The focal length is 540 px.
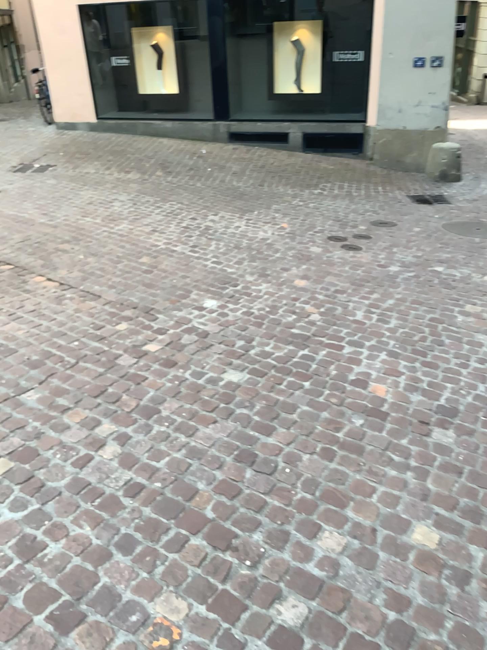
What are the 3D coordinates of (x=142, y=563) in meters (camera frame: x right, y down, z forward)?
(-0.33, 0.80, 1.76)

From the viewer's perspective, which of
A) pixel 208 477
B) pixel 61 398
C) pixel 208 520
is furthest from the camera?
pixel 61 398

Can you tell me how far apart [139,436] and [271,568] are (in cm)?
87

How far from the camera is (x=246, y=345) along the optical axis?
10.6ft

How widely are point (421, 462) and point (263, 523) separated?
76 cm

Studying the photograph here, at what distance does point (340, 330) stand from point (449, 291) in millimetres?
1128

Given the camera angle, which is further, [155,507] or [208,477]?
[208,477]

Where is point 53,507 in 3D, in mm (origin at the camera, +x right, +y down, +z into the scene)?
(-685, 687, 1965)

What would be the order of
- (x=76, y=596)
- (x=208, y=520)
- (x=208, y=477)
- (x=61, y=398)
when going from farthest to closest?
1. (x=61, y=398)
2. (x=208, y=477)
3. (x=208, y=520)
4. (x=76, y=596)

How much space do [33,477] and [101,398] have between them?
0.59m

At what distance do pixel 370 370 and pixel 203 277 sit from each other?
68.6 inches

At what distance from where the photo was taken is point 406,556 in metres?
1.83

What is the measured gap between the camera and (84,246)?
4.77 meters

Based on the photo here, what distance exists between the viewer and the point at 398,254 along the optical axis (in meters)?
4.84

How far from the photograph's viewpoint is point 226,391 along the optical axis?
275 centimetres

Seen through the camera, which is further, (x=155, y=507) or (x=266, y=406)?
(x=266, y=406)

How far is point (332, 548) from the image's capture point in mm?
1852

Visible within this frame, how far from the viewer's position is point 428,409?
8.69ft

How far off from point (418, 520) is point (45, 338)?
228 cm

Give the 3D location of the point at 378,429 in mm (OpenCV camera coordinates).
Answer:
(622, 510, 2490)

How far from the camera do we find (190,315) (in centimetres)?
361

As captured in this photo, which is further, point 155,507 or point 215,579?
point 155,507

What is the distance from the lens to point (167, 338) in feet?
10.8
